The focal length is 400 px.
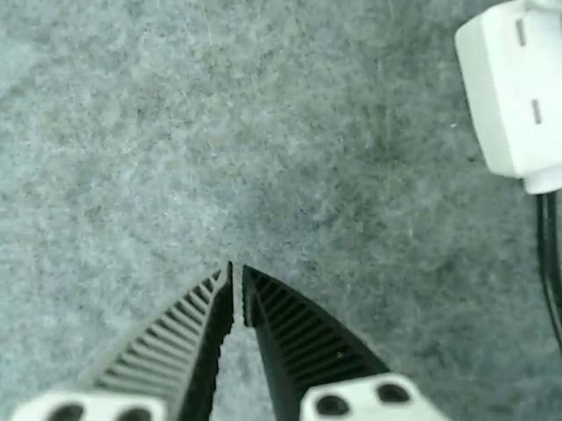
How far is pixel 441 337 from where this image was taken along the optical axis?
0.12 m

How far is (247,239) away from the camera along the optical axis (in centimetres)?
12.1

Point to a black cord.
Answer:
(552, 254)

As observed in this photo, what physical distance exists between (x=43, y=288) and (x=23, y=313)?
0.036 feet

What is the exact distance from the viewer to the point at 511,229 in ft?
0.38

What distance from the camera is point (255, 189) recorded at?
4.72 inches

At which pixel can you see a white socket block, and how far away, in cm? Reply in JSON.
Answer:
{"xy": [514, 88], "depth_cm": 10.2}

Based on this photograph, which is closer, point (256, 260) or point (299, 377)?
point (299, 377)

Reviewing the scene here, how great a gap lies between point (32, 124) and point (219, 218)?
2.61 inches

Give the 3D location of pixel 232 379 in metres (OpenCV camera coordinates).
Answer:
(-0.012, 0.052, 0.121)

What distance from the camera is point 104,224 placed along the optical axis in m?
0.12

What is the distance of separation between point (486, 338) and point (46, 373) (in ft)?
0.45

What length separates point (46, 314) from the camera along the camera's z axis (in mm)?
128

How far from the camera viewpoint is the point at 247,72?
0.12 meters

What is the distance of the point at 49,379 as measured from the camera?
128 millimetres

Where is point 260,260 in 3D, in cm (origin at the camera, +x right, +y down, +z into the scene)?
(-0.4, 1.6, 12.1)

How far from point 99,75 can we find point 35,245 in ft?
0.19

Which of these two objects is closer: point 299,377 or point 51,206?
point 299,377
